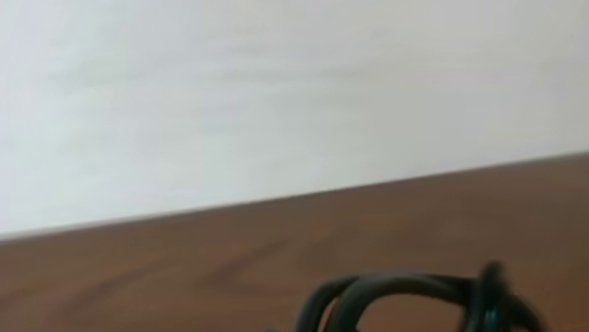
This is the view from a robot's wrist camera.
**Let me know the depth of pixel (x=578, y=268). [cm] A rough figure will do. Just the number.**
54

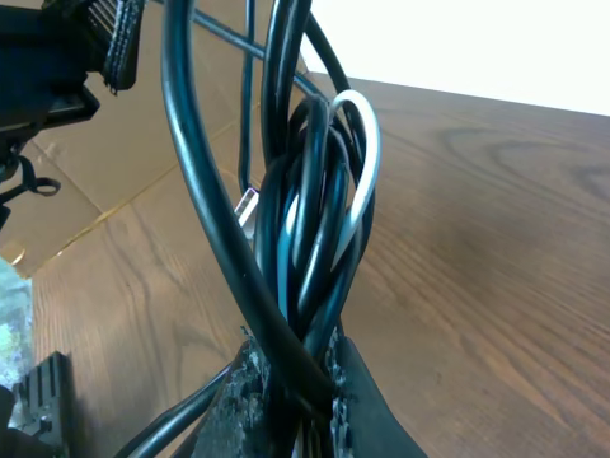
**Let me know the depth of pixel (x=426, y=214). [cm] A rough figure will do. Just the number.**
52

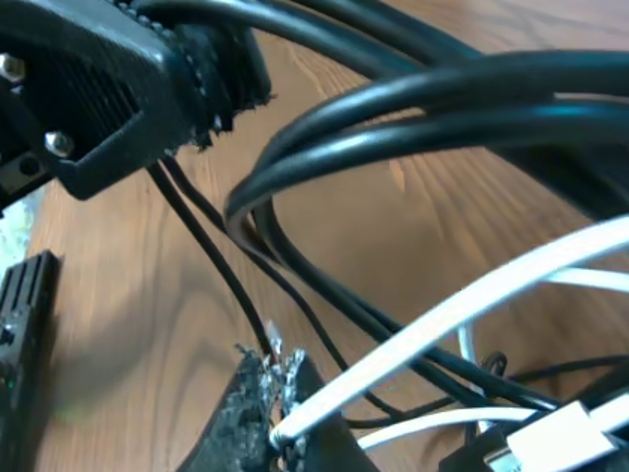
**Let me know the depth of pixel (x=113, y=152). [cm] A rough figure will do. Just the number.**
10

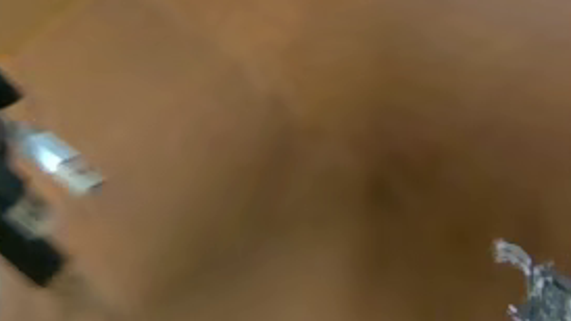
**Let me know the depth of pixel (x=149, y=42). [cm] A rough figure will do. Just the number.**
70

